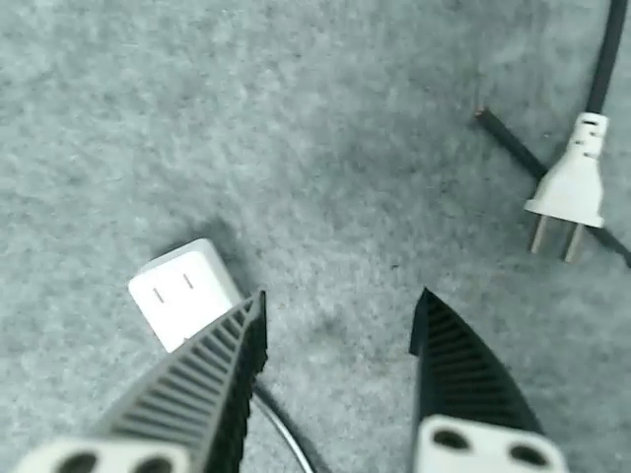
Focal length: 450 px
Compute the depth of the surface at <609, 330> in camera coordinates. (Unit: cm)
Around 17 cm.
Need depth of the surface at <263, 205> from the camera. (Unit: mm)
Around 160 mm.
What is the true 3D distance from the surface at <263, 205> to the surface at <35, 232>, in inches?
Around 3 in.
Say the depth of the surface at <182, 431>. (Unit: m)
Around 0.08 m.
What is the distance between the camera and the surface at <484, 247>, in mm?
Around 162 mm.
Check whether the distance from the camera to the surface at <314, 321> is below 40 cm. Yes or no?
Yes.
